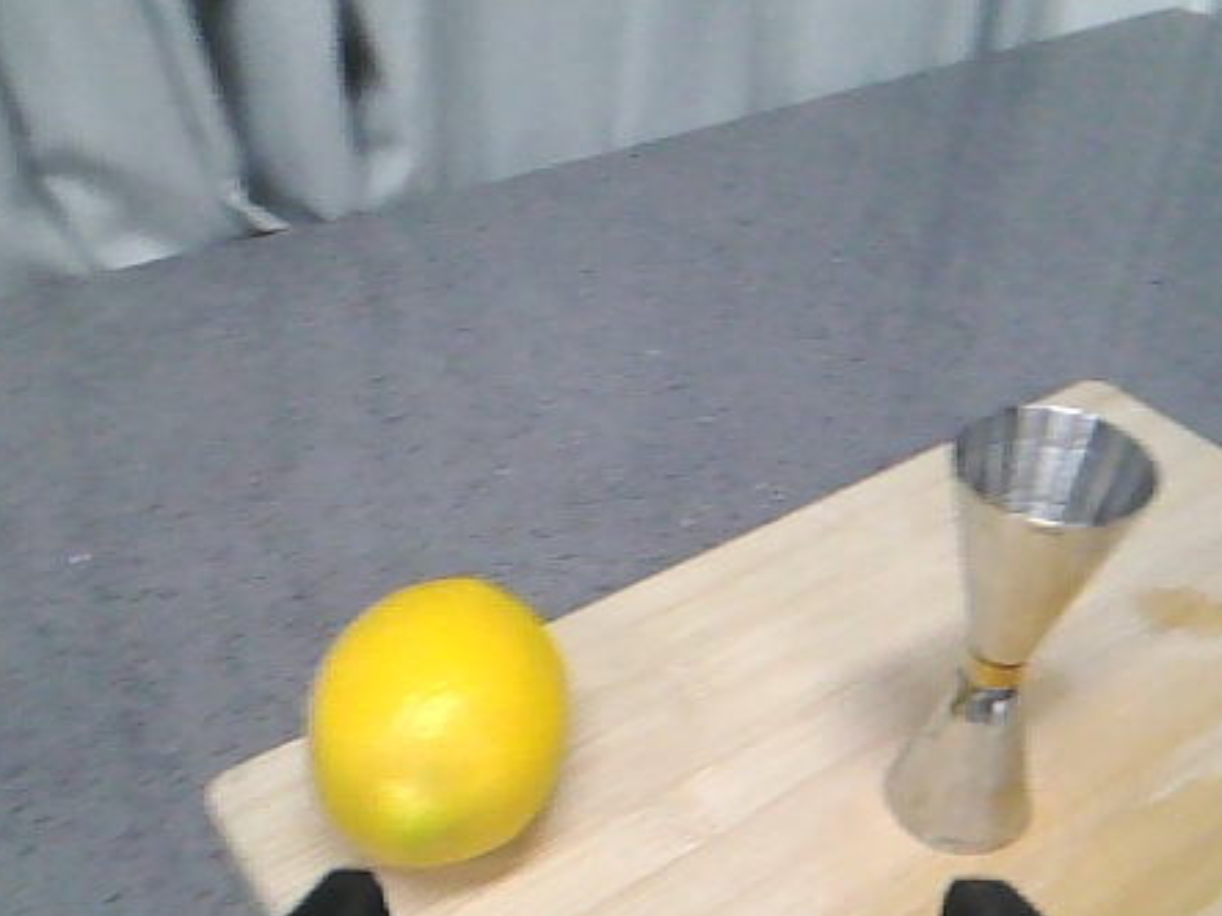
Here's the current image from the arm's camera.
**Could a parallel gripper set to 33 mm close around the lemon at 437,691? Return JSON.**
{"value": false}

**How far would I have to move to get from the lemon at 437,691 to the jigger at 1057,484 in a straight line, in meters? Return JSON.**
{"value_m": 0.155}

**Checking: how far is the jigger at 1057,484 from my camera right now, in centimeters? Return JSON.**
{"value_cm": 32.4}

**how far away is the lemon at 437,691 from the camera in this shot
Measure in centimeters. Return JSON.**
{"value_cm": 32.2}

